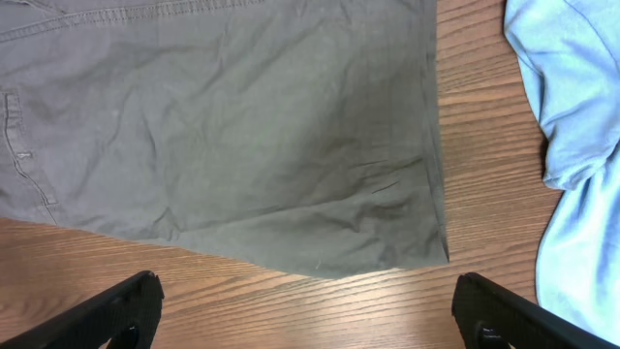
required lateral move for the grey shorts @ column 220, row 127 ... left
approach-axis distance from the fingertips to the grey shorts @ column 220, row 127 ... 24.4 centimetres
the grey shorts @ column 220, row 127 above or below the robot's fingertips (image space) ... above
